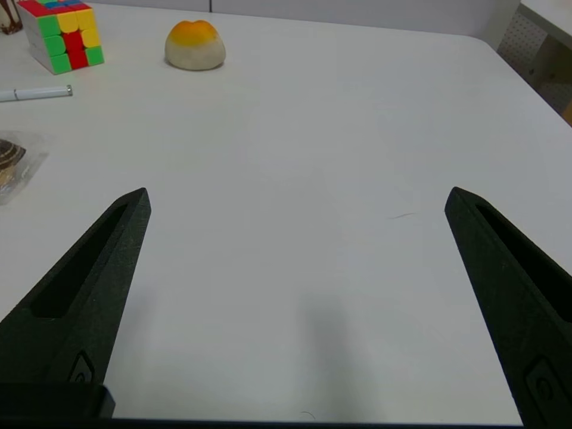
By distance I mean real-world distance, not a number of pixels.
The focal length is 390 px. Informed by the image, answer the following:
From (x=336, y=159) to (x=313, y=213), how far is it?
72 millimetres

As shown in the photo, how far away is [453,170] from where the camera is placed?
32.6 cm

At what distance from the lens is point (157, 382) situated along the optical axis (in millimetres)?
174

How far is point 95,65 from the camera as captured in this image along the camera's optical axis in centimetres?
40.8

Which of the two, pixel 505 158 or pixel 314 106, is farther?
pixel 314 106

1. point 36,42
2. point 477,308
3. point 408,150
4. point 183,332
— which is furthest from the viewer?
point 36,42

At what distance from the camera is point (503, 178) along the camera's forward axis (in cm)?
32.7

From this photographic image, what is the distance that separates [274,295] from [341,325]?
0.130 ft

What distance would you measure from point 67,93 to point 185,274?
0.816 ft

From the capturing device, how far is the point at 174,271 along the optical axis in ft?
0.72

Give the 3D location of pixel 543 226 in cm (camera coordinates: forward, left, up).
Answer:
(28.6, -18.3, -0.9)

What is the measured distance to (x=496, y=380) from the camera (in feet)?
0.64

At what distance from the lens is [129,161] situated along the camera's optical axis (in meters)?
0.29

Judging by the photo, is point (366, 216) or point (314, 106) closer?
point (366, 216)

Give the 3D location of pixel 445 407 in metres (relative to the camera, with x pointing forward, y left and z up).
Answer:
(0.182, -0.074, -0.089)

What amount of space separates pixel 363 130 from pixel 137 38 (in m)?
0.32

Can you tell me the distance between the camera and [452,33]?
597 mm

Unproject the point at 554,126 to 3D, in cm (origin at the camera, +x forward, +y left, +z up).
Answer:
(40.5, -27.1, 8.9)

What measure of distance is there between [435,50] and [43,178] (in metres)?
0.51

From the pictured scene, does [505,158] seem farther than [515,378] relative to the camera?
Yes

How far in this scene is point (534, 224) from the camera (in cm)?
28.7

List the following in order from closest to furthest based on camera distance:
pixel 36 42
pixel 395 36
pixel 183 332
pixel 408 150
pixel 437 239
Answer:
pixel 183 332
pixel 437 239
pixel 408 150
pixel 36 42
pixel 395 36

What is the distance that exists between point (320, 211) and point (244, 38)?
1.111 ft
